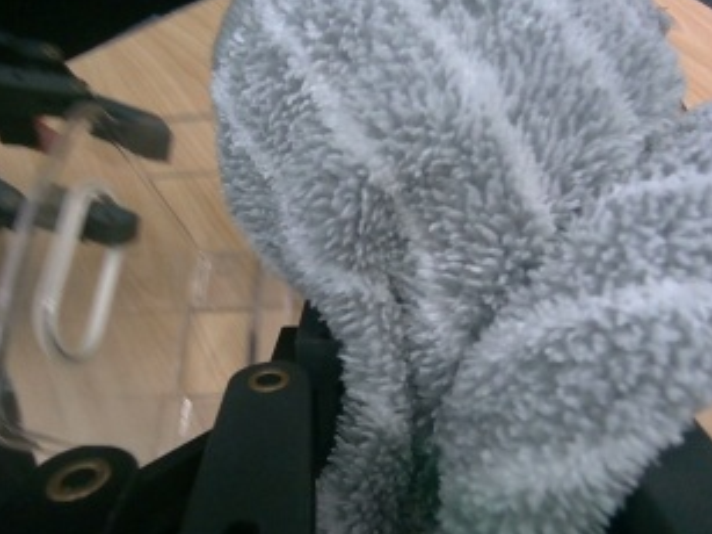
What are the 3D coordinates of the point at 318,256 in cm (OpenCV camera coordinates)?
(-0.6, -0.2, 7.6)

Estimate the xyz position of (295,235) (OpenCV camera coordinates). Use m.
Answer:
(-0.009, -0.005, 0.077)

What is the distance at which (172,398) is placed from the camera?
0.300 meters

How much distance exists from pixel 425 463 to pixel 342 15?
0.067 metres

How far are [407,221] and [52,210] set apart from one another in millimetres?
190

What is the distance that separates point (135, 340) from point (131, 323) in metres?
0.012

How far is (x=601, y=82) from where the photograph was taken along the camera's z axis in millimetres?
67

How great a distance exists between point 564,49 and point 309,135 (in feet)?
0.120

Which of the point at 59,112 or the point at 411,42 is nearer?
the point at 411,42

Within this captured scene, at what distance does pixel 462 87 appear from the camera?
67 mm

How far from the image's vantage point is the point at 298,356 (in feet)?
0.271

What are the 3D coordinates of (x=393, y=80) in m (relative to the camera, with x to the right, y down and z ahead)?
(0.005, -0.026, 0.070)

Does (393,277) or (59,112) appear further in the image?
(59,112)

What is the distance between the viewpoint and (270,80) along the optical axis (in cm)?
7.4

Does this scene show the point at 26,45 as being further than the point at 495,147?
Yes

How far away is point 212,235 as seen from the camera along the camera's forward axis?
13.82 inches

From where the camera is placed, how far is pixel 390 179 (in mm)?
72

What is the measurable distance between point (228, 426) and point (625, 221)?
5.6 centimetres

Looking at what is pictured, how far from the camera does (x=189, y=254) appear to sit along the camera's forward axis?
1.135ft

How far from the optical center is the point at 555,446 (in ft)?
0.195

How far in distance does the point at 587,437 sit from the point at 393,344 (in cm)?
3.0
